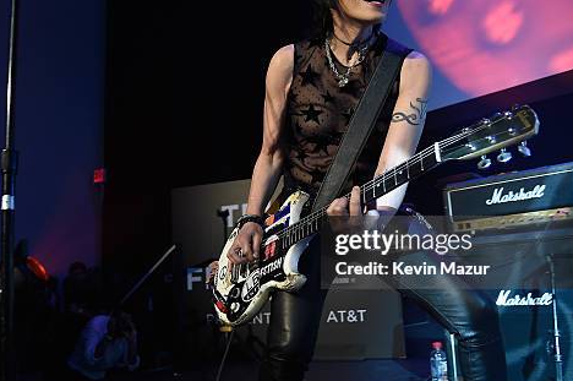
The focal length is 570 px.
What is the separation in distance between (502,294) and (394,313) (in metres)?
1.64

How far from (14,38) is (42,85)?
510 centimetres

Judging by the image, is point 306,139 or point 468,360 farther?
point 306,139

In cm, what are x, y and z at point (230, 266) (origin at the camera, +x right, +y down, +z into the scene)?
(-22, 29, 222)

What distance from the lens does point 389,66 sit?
2020 mm

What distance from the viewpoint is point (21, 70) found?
6217 mm

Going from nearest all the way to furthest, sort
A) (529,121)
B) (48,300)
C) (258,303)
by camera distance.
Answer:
(529,121)
(258,303)
(48,300)

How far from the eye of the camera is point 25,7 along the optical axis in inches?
248

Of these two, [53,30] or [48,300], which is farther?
[53,30]

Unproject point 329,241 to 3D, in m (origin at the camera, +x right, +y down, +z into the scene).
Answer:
(0.15, 0.18, 1.97)

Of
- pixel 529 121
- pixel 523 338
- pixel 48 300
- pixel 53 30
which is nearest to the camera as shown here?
pixel 529 121

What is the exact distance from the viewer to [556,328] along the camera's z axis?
3.15 m

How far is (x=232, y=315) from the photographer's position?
7.07ft

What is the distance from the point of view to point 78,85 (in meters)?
6.98

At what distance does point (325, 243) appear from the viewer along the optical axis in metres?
1.95

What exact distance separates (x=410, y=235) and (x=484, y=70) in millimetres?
2596

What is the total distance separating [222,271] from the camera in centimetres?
227

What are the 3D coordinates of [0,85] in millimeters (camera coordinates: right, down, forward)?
(-2978, -1096, 5741)

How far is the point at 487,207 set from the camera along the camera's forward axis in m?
3.41

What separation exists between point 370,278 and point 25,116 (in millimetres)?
4187

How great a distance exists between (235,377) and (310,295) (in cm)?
275

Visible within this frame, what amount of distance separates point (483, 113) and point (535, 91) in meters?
0.42

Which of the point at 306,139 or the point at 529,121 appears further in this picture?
the point at 306,139
